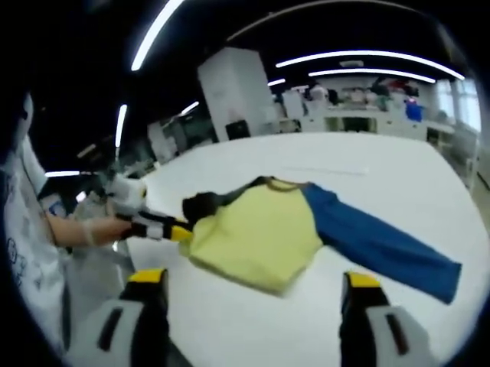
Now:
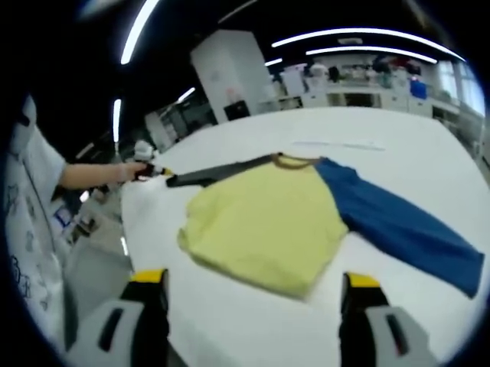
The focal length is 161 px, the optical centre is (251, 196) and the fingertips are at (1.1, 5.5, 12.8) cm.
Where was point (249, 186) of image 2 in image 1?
[244, 204]
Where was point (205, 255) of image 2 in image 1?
[203, 259]
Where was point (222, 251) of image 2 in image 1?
[218, 256]
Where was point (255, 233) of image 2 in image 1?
[246, 243]
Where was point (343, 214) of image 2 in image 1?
[320, 231]
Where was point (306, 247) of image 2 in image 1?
[286, 255]
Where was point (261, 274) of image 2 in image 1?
[249, 274]
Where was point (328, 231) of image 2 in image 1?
[305, 244]
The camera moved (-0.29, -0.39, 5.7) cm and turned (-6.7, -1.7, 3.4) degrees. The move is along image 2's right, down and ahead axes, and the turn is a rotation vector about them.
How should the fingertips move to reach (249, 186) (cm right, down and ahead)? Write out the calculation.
Same point in image 1: (244, 204)
Lens distortion: small
With the camera's turn undone = (244, 204) rotated by (6.7, 1.7, -3.4) degrees = (249, 185)
Shift in y = 185 - 186 = -1 px, too small to triangulate
Depth ≈ 36.4 cm
Right of the camera = (x - centre x) × depth / focal length = (249 - 251) × 36.4 / 161 = -0.5 cm
Down from the camera = (y - centre y) × depth / focal length = (186 - 196) × 36.4 / 161 = -2.3 cm
Offset = (right, down, depth) - fingertips = (-0.5, -2.3, 36.4) - (1.1, 5.5, 12.8) = (-1.6, -7.8, 23.6) cm
Is that point where the fingertips would close? no
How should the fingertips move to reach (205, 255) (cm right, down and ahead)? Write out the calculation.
Same point in image 1: (203, 259)
Lens distortion: too large to triangulate
Depth ≈ 23.1 cm
Right of the camera ≈ -7.2 cm
Down from the camera ≈ 9.1 cm
Offset = (right, down, depth) - fingertips = (-7.2, 9.1, 23.1) - (1.1, 5.5, 12.8) = (-8.3, 3.6, 10.3) cm
Is that point where the fingertips would close? no
